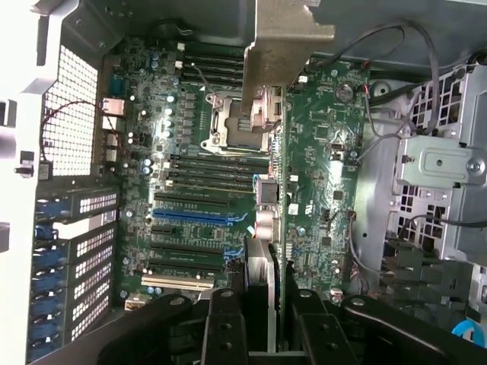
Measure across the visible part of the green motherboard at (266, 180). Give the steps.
True span ~ 29.0 cm
Edges: (117, 167), (355, 189)
Span in the image = sqrt((355 - 117)**2 + (189 - 167)**2) = 239 px
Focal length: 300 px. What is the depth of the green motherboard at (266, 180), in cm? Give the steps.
Distance from the camera = focal length * true span / span in the image = 300 * 29.0 / 239 = 36.4 cm
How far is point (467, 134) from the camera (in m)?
0.292
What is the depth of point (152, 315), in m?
0.093
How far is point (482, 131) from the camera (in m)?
0.293
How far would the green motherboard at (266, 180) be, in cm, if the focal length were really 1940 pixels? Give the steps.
Distance from the camera = focal length * true span / span in the image = 1940 * 29.0 / 239 = 235.4 cm
